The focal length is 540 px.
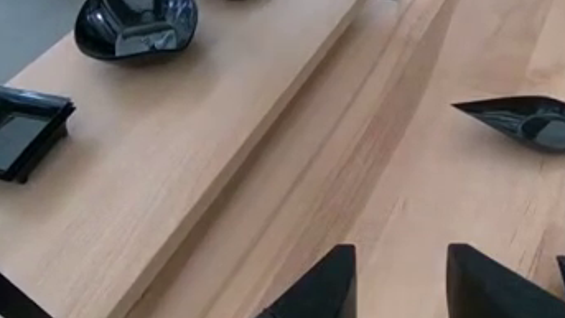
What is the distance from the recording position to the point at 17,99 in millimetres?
361

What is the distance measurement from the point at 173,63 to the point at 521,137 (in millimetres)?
249

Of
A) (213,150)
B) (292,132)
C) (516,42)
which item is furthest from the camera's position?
(516,42)

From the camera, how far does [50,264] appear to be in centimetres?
29.4

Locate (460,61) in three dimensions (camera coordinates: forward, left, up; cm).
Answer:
(42.3, -14.6, 8.0)

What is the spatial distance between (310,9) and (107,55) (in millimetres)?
151

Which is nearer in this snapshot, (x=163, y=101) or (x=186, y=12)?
(x=163, y=101)

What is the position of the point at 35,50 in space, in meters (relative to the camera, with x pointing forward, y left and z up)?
(2.115, 0.897, 0.398)

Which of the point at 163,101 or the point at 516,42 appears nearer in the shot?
the point at 163,101

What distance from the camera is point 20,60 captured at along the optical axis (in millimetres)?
2090

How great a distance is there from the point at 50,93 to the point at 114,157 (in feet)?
0.295

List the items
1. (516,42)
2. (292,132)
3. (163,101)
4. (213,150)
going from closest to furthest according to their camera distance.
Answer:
1. (213,150)
2. (163,101)
3. (292,132)
4. (516,42)

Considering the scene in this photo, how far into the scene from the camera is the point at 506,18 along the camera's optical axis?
45.2cm

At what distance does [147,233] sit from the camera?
0.297 metres

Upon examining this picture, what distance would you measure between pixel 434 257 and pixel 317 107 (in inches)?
6.13

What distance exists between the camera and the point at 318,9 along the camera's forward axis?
0.418 metres

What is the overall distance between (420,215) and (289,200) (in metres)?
0.087

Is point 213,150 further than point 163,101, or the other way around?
point 163,101

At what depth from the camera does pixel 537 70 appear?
0.403 meters

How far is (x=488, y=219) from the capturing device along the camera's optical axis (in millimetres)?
319

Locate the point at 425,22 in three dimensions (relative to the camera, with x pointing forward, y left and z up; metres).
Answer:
(0.466, -0.128, 0.122)

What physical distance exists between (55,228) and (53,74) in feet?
0.469

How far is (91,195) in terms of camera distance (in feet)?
1.058
